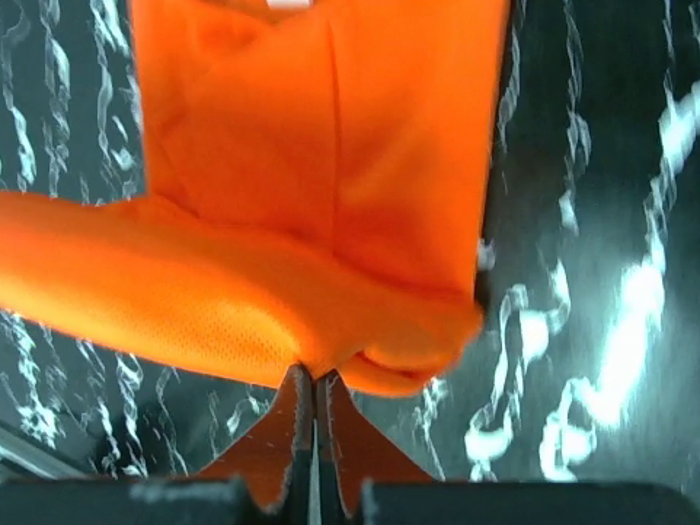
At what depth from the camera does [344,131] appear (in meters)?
0.291

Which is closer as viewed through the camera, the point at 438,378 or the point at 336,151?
the point at 336,151

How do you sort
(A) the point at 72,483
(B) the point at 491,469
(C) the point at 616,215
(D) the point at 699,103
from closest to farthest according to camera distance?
(A) the point at 72,483, (D) the point at 699,103, (C) the point at 616,215, (B) the point at 491,469

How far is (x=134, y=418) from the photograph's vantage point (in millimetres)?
463

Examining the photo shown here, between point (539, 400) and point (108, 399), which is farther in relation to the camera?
point (108, 399)

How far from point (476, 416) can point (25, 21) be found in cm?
39.4

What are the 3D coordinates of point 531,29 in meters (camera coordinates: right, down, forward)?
(0.076, -0.097, 0.249)

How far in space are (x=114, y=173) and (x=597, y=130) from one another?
30.3 centimetres

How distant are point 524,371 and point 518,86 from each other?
13.7 cm

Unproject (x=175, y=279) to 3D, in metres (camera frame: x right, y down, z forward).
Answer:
(-0.056, 0.006, 0.179)

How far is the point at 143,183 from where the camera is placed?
1.248 ft

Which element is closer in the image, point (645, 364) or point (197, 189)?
point (645, 364)

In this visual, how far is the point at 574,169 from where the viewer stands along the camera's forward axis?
25.5 cm

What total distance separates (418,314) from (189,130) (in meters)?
0.179

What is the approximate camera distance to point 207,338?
0.558 ft

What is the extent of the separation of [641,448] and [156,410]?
34.4cm

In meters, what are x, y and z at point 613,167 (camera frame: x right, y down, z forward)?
(0.111, -0.040, 0.248)

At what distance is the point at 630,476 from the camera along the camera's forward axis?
27.9 centimetres

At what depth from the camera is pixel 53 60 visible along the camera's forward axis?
0.389 metres

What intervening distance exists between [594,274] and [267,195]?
0.173m

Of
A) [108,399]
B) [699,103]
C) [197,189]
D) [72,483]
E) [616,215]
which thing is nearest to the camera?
[72,483]

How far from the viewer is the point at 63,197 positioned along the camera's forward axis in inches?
16.69

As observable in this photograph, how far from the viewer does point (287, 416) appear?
0.103 metres
